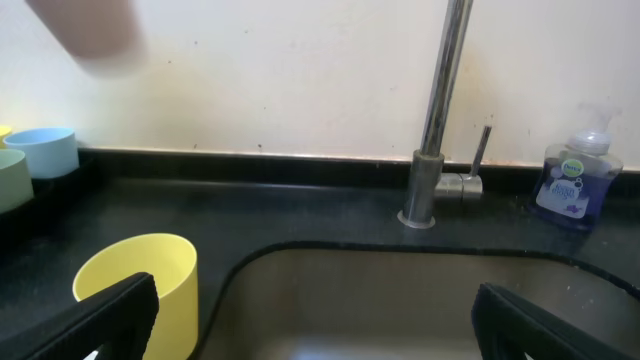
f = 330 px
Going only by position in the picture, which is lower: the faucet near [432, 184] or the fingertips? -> The fingertips
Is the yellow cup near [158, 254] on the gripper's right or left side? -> Left
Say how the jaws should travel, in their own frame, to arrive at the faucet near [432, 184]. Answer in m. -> Right: 0.132 m, then down: 0.114 m, then forward: 0.275 m
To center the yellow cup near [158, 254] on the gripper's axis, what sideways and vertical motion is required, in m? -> Left: 0.129 m, then down: 0.098 m
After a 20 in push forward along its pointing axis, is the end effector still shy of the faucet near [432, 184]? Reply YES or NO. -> NO
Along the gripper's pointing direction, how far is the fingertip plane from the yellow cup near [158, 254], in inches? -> Approximately 4.9 in
